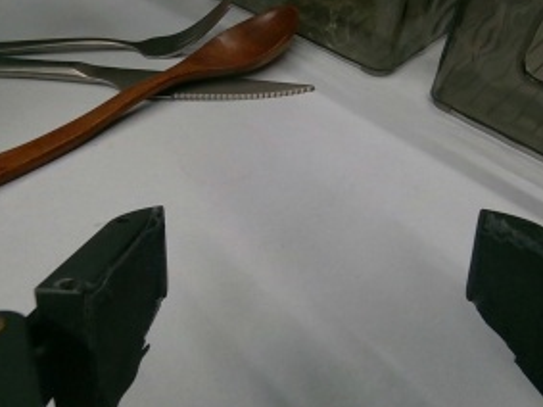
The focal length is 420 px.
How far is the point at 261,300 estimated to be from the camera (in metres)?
0.140

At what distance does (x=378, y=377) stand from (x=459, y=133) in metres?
0.118

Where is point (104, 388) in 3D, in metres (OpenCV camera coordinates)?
(-0.026, 0.029, 0.065)

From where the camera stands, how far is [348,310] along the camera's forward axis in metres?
0.136

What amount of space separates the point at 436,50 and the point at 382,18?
5.1 centimetres

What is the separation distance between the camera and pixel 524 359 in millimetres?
78

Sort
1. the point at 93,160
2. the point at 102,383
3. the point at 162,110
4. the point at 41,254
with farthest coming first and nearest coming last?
the point at 162,110 → the point at 93,160 → the point at 41,254 → the point at 102,383

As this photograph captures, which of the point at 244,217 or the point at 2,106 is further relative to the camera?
the point at 2,106

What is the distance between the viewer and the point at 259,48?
0.700 ft

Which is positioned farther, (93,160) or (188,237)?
(93,160)

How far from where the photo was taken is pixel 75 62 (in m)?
0.225

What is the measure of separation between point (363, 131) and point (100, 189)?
4.63 inches

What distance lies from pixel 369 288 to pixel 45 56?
0.224 m

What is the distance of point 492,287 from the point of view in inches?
3.46

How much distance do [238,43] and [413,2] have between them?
8.8cm

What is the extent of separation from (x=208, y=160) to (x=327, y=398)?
4.23 inches

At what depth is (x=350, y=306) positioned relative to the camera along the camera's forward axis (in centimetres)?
13.7

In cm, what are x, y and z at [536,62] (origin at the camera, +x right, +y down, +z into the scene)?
(14.1, -7.5, 21.8)

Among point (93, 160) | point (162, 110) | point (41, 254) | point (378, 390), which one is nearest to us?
point (378, 390)

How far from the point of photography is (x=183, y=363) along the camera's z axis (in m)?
0.127

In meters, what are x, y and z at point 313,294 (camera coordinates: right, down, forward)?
(0.014, 0.031, 0.140)

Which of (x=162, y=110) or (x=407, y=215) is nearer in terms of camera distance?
(x=407, y=215)

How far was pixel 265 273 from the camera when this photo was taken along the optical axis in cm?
14.6
